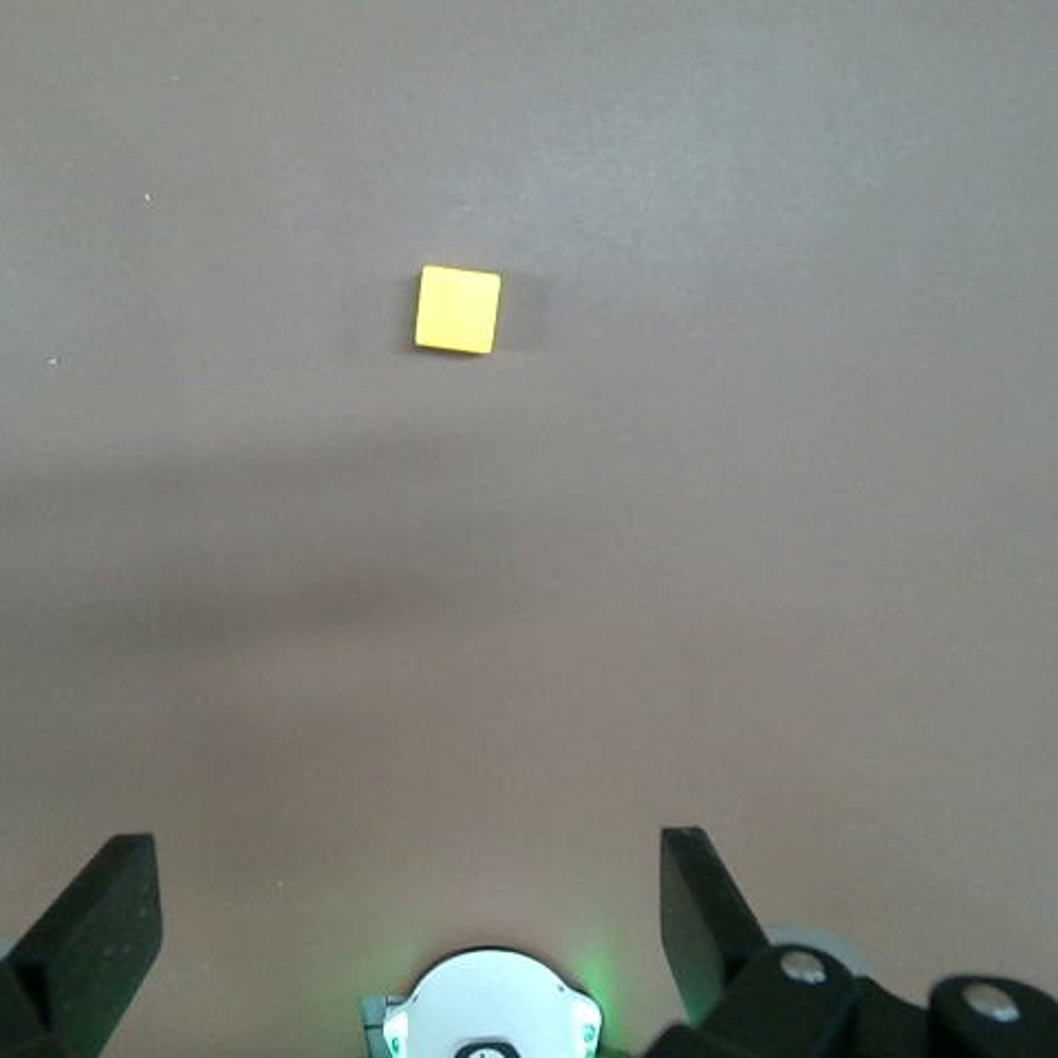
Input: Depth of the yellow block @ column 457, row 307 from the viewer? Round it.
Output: 56 centimetres or so.
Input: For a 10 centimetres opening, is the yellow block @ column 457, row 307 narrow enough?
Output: yes
